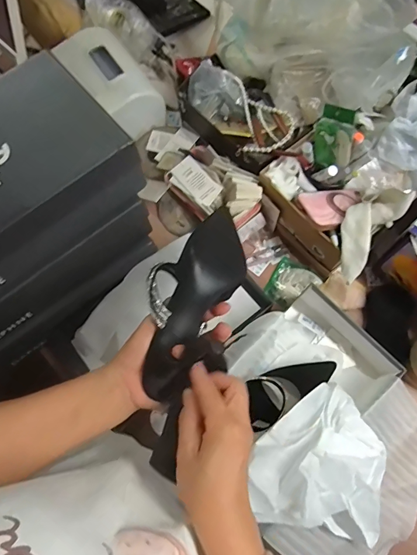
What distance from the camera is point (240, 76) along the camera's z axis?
2.211 ft

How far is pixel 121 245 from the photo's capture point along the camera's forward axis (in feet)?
1.880

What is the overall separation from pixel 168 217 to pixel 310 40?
0.361 m

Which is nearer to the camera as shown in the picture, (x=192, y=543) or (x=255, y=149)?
(x=192, y=543)

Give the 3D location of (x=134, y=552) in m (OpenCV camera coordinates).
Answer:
(-0.050, 0.186, 0.271)

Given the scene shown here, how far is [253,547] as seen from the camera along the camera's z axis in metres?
0.309

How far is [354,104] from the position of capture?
59.1cm

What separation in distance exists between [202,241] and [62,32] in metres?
0.577

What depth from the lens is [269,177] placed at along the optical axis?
60.5 cm

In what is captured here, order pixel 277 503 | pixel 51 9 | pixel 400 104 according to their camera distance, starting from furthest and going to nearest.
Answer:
pixel 51 9 > pixel 400 104 > pixel 277 503

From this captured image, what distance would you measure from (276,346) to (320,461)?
182 millimetres

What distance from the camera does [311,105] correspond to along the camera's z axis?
2.011ft

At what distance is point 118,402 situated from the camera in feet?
1.257

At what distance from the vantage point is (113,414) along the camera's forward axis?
1.257ft

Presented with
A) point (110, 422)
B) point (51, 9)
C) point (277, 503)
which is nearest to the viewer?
point (110, 422)

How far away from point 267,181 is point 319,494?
17.02 inches

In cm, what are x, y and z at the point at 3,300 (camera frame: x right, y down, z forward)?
(-24.6, 2.7, 48.7)

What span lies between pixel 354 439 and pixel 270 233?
1.159 ft

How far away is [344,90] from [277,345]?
1.340 ft

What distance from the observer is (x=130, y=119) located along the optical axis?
66.4 cm

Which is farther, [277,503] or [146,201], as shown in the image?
[146,201]

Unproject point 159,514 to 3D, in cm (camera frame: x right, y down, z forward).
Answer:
(-4.1, 20.2, 34.0)
